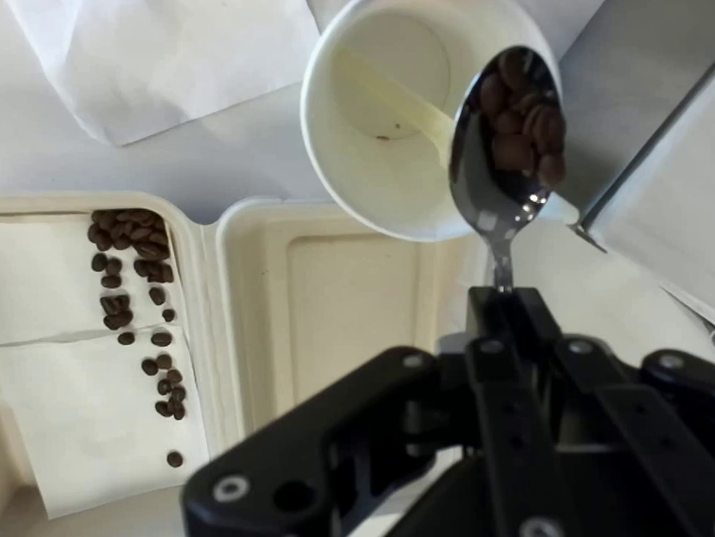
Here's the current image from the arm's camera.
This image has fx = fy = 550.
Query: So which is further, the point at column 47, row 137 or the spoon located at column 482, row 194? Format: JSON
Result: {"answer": "point at column 47, row 137"}
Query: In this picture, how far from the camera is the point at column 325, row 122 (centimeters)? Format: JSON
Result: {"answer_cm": 20}
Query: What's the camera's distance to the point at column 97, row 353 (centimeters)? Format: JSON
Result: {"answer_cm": 33}
